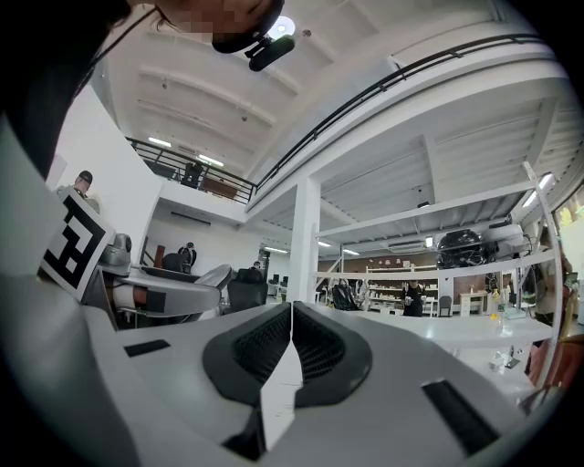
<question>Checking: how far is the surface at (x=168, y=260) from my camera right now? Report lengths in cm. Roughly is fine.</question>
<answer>95 centimeters</answer>
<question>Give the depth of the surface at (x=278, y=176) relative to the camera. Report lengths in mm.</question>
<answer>2224 millimeters</answer>
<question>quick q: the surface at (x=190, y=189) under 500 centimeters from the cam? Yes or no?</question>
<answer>yes</answer>
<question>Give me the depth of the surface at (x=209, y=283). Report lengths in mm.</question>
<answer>147 millimeters</answer>
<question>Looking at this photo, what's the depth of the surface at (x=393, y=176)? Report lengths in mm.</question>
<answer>1715 millimeters</answer>
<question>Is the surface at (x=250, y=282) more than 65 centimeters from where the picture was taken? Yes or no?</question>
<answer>yes</answer>
